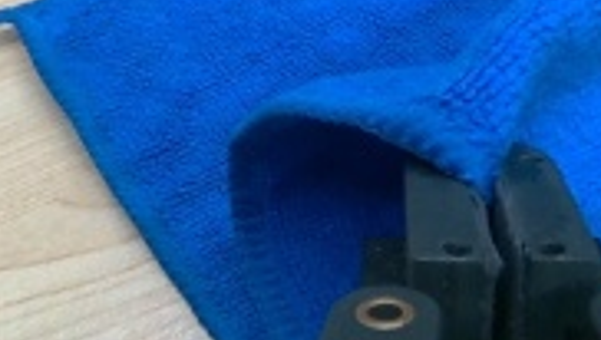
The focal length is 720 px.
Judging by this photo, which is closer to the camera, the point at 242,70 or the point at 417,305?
the point at 417,305

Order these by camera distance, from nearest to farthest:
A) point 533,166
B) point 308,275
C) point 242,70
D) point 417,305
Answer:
point 417,305
point 533,166
point 308,275
point 242,70

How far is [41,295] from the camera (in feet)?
0.490

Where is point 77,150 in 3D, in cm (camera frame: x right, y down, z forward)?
(-4.8, -0.4, 16.7)

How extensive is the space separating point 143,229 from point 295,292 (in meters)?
0.041

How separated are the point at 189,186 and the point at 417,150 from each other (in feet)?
0.237

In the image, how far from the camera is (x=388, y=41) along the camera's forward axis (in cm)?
18.4

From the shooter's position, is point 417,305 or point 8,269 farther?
point 8,269

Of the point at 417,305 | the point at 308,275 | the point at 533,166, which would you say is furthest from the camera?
the point at 308,275

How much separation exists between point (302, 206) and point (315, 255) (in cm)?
1.0

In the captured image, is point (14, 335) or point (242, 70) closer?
point (14, 335)

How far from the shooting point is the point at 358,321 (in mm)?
70

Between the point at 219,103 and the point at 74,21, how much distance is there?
0.042 metres

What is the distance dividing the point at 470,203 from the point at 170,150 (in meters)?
0.090

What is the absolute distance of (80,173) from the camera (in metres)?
0.164

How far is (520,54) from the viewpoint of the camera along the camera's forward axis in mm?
119

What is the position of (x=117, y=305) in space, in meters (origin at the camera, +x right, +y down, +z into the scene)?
(-0.035, 0.027, 0.149)

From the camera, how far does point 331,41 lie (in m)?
0.183

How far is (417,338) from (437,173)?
3.7cm

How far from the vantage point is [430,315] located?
70 millimetres

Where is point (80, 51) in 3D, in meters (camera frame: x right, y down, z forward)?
(-0.051, -0.028, 0.177)

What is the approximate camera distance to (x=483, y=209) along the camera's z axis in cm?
8.9

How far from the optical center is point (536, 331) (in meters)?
0.075
